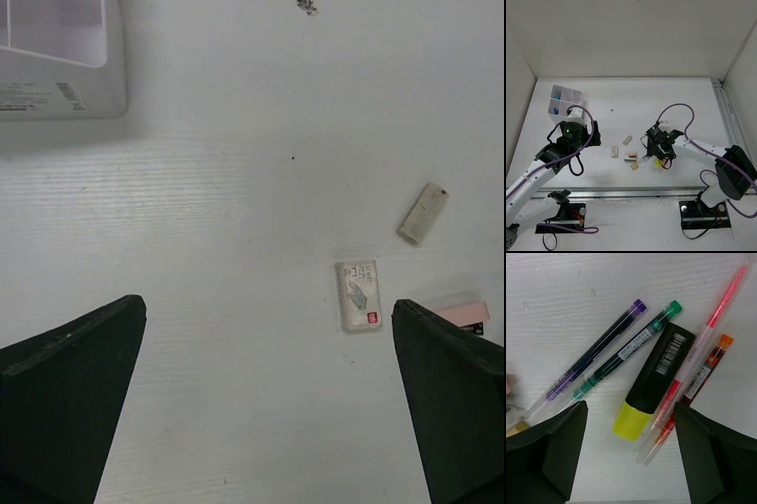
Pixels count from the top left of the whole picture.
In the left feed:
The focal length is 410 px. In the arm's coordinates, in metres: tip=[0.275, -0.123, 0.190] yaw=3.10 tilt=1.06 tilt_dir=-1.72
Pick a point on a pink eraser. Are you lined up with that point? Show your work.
Pink eraser: at (461, 311)
Where the gripper would land, going straight down: (231, 317)
Gap right in the picture ≈ 0.181 m
Gap up in the picture ≈ 0.006 m
Picture right, in the arm's axes = (cos(yaw), sin(yaw)) = (cos(3.10), sin(3.10)) = (-0.999, 0.042)
Picture up, in the arm's axes = (-sin(yaw), cos(yaw)) = (-0.042, -0.999)
Move = gap right × picture right + gap up × picture up = 0.181 × (-0.999, 0.042) + 0.006 × (-0.042, -0.999) = (-0.181, 0.002) m
New position = tip + move = (0.275, -0.123) + (-0.181, 0.002) = (0.094, -0.121) m
Distance to move = √((-0.181)² + 0.002²) = 0.181 m
Lined up (within 0.02 m)? 0.181 ≥ 0.02, so no
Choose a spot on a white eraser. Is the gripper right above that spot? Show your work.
White eraser: at (360, 296)
Where the gripper would land, going straight down: (231, 317)
Gap right in the picture ≈ 0.099 m
Gap up in the picture ≈ 0.017 m
Picture right, in the arm's axes = (cos(yaw), sin(yaw)) = (cos(3.10), sin(3.10)) = (-0.999, 0.042)
Picture up, in the arm's axes = (-sin(yaw), cos(yaw)) = (-0.042, -0.999)
Move = gap right × picture right + gap up × picture up = 0.099 × (-0.999, 0.042) + 0.017 × (-0.042, -0.999) = (-0.100, -0.013) m
New position = tip + move = (0.275, -0.123) + (-0.100, -0.013) = (0.175, -0.136) m
Distance to move = √((-0.100)² + (-0.013)²) = 0.101 m
Lined up (within 0.02 m)? 0.101 ≥ 0.02, so no
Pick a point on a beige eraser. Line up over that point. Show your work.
Beige eraser: at (422, 213)
Where the gripper would land, going straight down: (231, 317)
Gap right in the picture ≈ 0.156 m
Gap up in the picture ≈ 0.088 m
Picture right, in the arm's axes = (cos(yaw), sin(yaw)) = (cos(3.10), sin(3.10)) = (-0.999, 0.042)
Picture up, in the arm's axes = (-sin(yaw), cos(yaw)) = (-0.042, -0.999)
Move = gap right × picture right + gap up × picture up = 0.156 × (-0.999, 0.042) + 0.088 × (-0.042, -0.999) = (-0.160, -0.081) m
New position = tip + move = (0.275, -0.123) + (-0.160, -0.081) = (0.115, -0.204) m
Distance to move = √((-0.160)² + (-0.081)²) = 0.179 m
Already lined up (within 0.02 m)? 0.179 ≥ 0.02, so no
